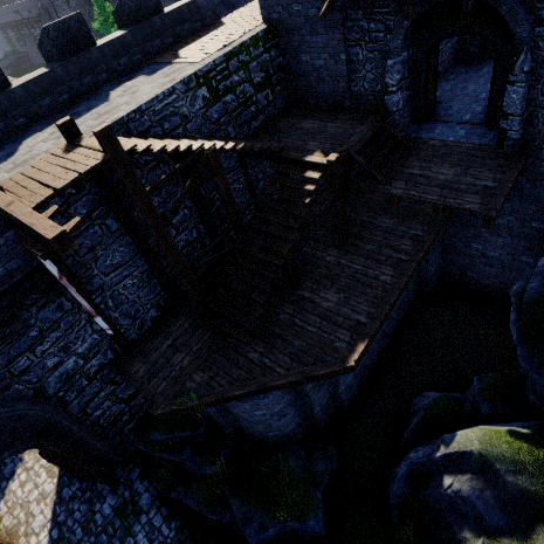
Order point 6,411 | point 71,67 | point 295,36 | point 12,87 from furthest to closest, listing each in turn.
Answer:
point 295,36
point 71,67
point 12,87
point 6,411

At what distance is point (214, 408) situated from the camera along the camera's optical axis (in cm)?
1090

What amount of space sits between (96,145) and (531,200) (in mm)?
11927

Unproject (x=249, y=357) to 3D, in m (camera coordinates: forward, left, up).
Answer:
(10.65, 0.65, -2.34)

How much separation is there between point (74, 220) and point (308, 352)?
6826 millimetres

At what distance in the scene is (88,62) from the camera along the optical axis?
1103 centimetres

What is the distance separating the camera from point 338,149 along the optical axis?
433 inches

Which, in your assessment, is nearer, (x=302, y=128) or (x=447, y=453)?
(x=447, y=453)

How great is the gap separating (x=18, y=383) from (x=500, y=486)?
11494 mm

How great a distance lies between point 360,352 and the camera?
9.99 meters

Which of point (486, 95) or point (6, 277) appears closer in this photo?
point (6, 277)

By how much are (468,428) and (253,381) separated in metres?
5.71

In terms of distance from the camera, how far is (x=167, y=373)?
1085cm

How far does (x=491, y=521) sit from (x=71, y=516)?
489 inches

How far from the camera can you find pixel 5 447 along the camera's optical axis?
10.7 m

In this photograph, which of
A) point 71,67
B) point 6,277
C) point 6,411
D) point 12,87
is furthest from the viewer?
point 71,67

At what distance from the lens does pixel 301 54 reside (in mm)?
12175

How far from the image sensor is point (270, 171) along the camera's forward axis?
565 inches

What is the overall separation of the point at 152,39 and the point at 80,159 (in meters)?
7.70

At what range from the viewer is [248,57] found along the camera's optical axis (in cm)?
1156

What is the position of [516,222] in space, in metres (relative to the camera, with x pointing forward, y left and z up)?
(12.06, -7.63, 1.60)

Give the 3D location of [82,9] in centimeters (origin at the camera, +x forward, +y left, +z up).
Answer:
(4891, 2680, 3707)

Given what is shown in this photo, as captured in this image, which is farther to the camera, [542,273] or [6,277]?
[542,273]
